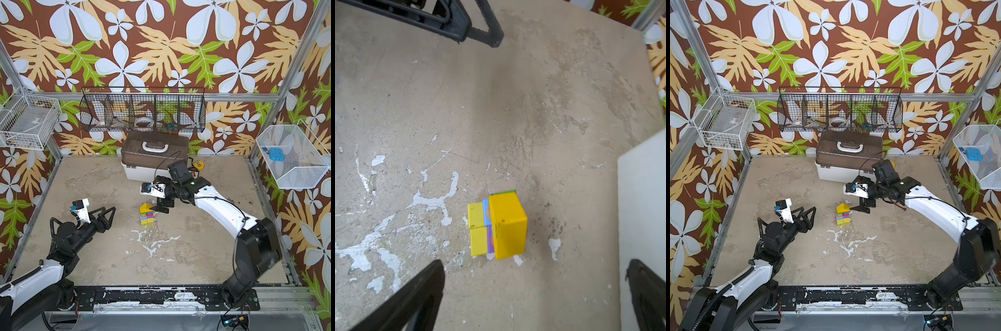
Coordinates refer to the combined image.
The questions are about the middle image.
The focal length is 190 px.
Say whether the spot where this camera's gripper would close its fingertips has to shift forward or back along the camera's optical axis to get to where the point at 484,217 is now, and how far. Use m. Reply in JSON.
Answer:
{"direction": "forward", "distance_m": 0.153}

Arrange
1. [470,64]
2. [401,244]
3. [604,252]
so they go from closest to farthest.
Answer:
[401,244] < [604,252] < [470,64]

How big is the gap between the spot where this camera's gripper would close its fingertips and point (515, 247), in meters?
0.090

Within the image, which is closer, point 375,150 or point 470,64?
point 375,150

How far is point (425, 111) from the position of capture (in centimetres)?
31.7

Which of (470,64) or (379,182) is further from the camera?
(470,64)

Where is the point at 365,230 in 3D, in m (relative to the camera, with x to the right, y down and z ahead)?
(-0.158, 0.074, 0.261)

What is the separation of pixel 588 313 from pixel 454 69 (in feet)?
1.415

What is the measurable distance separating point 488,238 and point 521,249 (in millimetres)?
68

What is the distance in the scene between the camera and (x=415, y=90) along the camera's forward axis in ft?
1.069

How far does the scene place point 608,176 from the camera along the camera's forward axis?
0.332m

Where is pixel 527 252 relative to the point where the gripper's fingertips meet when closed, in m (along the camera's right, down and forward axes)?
(0.024, 0.071, 0.180)

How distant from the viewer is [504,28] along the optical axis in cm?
39.9

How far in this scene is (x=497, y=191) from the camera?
0.295 metres

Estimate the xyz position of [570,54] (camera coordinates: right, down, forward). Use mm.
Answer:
(166, -243, 412)

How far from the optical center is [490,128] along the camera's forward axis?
0.324 m

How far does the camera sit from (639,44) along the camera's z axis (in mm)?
480

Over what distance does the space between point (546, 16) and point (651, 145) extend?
38.0 centimetres

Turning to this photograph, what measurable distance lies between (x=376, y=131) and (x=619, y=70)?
0.527 metres

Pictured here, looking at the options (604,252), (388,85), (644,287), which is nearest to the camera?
(644,287)

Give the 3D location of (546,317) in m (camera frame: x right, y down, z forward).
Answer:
(0.064, 0.197, 0.252)

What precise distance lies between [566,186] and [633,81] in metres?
0.352

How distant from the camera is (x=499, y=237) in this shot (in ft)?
0.557

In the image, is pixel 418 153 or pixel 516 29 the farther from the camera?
pixel 516 29

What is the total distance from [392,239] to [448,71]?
258 mm

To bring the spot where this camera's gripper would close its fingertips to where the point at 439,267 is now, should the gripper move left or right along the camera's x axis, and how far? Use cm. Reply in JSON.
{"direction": "left", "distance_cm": 4.5}

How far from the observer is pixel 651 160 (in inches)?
9.83
